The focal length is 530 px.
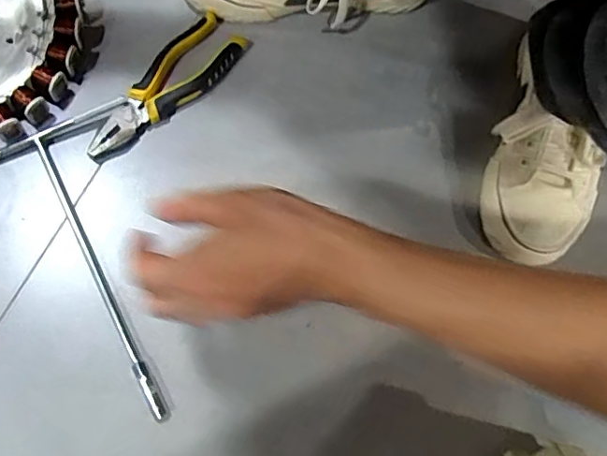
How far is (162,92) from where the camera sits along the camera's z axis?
48.4 centimetres

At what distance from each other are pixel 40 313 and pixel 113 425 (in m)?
0.112

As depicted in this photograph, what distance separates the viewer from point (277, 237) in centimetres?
27.2

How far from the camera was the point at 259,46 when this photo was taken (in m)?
0.531

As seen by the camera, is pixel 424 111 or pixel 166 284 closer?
pixel 166 284

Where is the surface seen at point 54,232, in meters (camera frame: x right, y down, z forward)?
(-0.225, 0.005, 0.449)

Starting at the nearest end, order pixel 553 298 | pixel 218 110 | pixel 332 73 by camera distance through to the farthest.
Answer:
pixel 553 298
pixel 218 110
pixel 332 73

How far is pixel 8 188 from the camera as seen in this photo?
0.438m

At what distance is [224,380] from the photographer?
451 mm

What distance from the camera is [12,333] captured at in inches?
16.21

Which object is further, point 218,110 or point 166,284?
point 218,110

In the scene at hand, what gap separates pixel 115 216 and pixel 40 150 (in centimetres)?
9.0

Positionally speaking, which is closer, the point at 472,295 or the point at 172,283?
the point at 472,295

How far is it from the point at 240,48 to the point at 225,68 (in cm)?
2.7

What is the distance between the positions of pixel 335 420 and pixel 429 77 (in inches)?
13.67

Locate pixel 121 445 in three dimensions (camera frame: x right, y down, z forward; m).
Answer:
(-0.149, 0.176, 0.418)

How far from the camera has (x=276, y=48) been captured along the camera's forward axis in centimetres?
53.7

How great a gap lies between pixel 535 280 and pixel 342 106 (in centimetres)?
34.4

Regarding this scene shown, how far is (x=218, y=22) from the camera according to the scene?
1.713 feet

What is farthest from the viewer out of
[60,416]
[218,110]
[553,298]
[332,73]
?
[332,73]

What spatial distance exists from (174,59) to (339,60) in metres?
0.170

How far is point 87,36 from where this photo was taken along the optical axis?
0.466 meters

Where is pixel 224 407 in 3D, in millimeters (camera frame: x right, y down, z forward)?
(-68, 150, 446)
